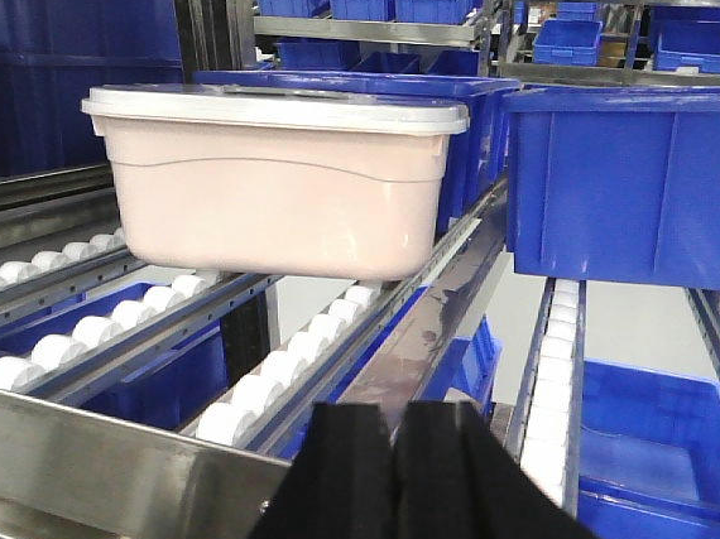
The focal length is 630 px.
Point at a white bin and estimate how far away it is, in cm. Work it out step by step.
Pixel: (273, 183)
Opposite edges: (112, 170), (438, 191)
Size in pixels = √((438 − 112)² + (191 − 170)²) = 327 px
True size ≈ 27.1 cm
Distance = focal length × true size ÷ size in pixels = 630 × 27.1 ÷ 327 = 52.2 cm
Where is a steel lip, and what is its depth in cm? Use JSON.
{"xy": [110, 458], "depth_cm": 30.1}
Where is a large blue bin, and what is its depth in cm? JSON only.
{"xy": [652, 183], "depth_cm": 55.1}
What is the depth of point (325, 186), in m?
0.51
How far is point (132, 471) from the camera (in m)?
0.30
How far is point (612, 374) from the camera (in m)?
1.15
